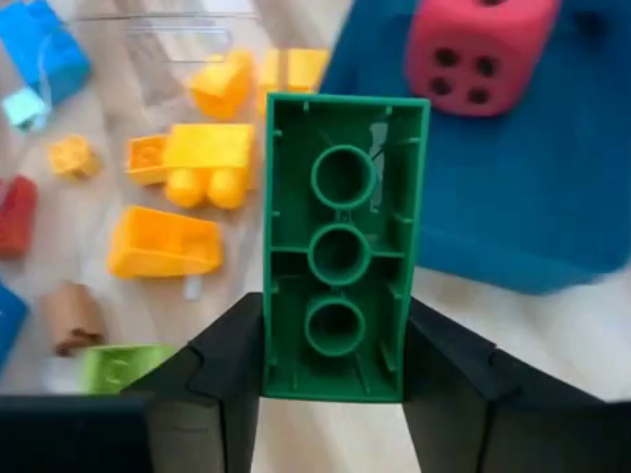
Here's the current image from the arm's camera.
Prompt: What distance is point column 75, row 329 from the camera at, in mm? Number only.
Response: 263

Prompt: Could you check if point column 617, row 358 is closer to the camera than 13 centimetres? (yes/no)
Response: No

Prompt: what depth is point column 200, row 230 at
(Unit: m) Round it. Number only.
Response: 0.29

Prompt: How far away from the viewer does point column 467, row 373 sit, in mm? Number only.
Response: 67

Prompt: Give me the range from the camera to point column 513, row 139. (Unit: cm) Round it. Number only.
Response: 33

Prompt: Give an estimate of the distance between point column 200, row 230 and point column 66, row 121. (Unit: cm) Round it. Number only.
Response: 21

